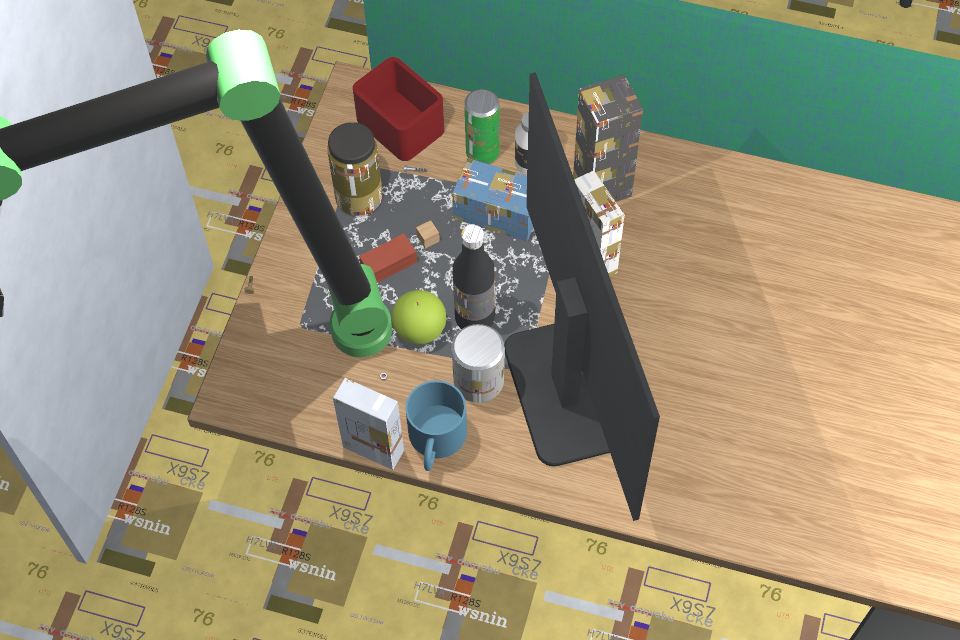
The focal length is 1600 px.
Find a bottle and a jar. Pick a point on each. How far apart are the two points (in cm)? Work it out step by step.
Bottle: at (473, 281), depth ≈ 224.5 cm
Jar: at (355, 168), depth ≈ 235.7 cm
Gap across the image ≈ 24.3 cm
Depth gap = 235.7 - 224.5 = 11.2 cm
Straight-line distance = √(gap across the image² + depth gap²) = √(24.3² + 11.2²) = 26.8 cm
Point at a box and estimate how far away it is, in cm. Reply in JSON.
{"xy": [369, 423], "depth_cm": 215.9}
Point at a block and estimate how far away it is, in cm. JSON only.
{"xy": [427, 234], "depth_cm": 242.7}
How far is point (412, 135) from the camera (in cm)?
247.7
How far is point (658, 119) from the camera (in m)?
2.790
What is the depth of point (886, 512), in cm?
222.8
